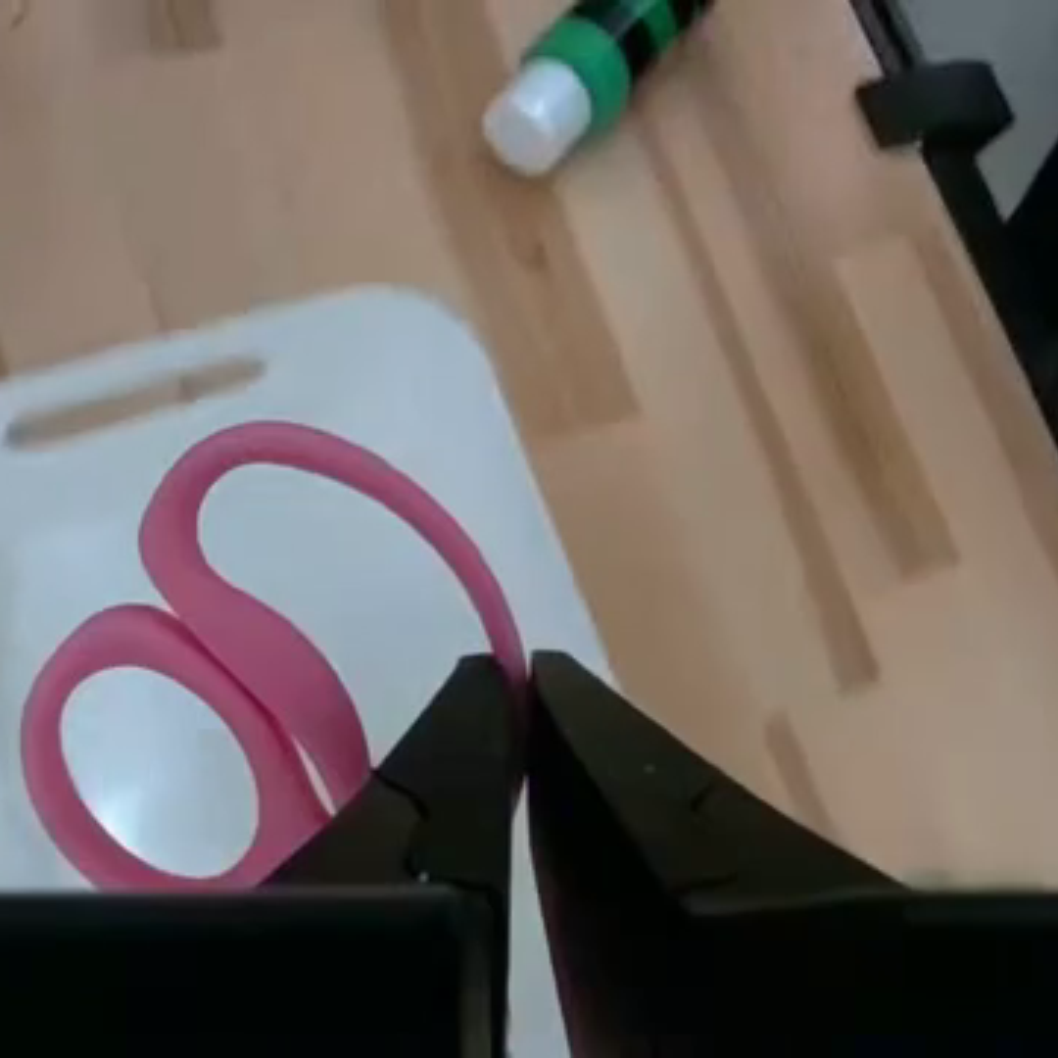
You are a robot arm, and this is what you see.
Sweeping a vertical line from the image's left edge toward its right, would it reach the pink scissors before the green bottle @ (592, 57)?
a) no
b) yes
b
Asked to hand over the left-hand one of the two as seen in the picture, which would you give, the pink scissors or the white cap @ (539, 116)?
a) the pink scissors
b) the white cap
a
If you crop this photo a little at a time from the bottom edge, which of the pink scissors or the white cap @ (539, 116) gets cut off first?
a) the white cap
b) the pink scissors
b
If the image is covered over from the bottom upward, is the pink scissors hidden before the white cap @ (539, 116)?
a) yes
b) no
a
